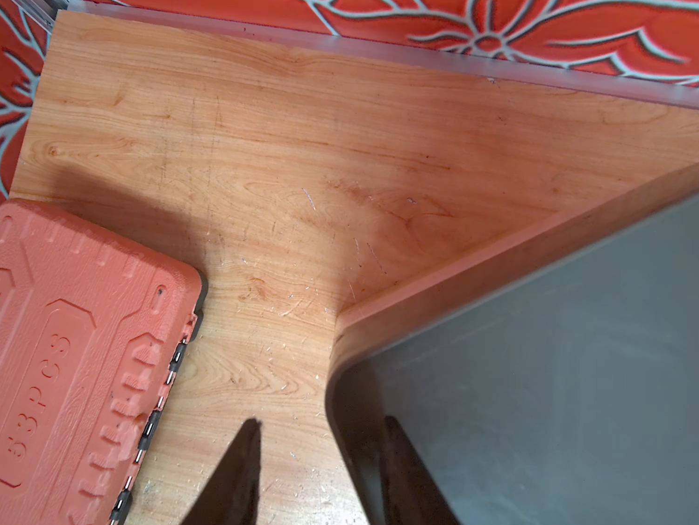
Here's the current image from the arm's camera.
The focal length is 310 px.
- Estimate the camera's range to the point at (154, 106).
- About 31 cm.
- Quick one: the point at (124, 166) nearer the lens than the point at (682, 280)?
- No.
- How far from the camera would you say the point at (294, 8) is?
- About 31 cm.
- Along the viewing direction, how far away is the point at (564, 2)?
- About 29 cm.
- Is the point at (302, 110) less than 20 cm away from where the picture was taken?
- No.
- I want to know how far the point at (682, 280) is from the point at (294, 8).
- About 36 cm.
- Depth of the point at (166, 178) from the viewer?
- About 31 cm.
